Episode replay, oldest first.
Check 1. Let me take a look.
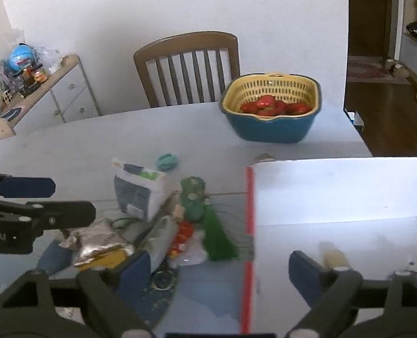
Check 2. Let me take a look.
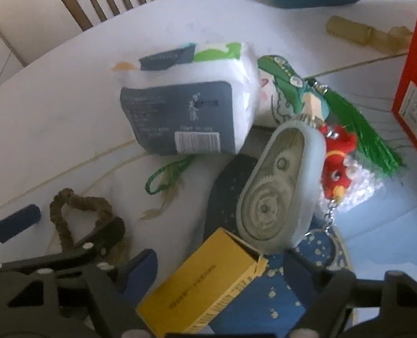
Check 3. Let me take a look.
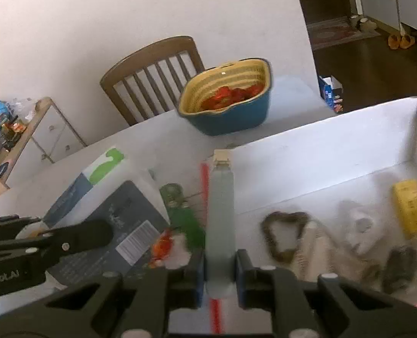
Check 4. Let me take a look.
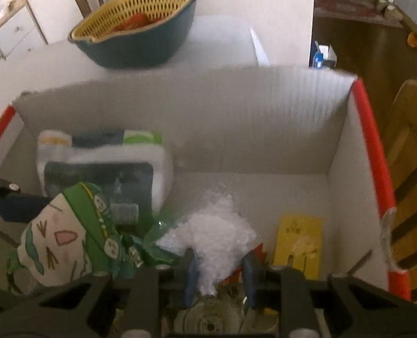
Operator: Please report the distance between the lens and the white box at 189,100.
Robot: Roughly 19.8 cm.
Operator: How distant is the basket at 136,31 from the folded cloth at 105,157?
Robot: ~18.4 cm
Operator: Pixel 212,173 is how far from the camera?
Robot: Estimated at 25.8 cm.
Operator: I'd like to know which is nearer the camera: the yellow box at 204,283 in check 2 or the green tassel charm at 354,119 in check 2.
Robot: The yellow box, it seems.
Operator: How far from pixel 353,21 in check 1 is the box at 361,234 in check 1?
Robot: Somewhere around 283.0 cm.
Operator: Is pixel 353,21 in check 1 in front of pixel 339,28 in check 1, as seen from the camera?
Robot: no
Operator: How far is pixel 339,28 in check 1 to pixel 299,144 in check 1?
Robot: My estimate is 95.2 cm.
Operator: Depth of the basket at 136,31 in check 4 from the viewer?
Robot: 30.5 cm, roughly.
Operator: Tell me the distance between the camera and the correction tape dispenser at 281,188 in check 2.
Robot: Somewhere near 16.1 cm.
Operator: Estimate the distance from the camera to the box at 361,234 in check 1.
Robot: It's roughly 33.3 cm from the lens.
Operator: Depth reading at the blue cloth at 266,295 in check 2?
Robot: It's roughly 16.3 cm from the lens.
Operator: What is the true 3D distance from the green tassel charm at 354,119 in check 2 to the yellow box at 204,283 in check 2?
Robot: 14.7 cm or so.
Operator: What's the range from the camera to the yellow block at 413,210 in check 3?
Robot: About 25.6 cm from the camera.
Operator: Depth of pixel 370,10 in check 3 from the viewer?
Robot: It's about 217.0 cm away.
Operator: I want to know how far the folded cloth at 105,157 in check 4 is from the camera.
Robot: Estimated at 20.6 cm.
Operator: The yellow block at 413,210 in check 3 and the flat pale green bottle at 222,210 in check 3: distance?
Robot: Roughly 25.1 cm.
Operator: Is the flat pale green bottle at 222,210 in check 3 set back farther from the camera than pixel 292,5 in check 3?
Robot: no
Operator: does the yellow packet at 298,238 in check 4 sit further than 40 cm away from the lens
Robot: no
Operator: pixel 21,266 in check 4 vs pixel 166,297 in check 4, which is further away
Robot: The more distant is pixel 21,266 in check 4.
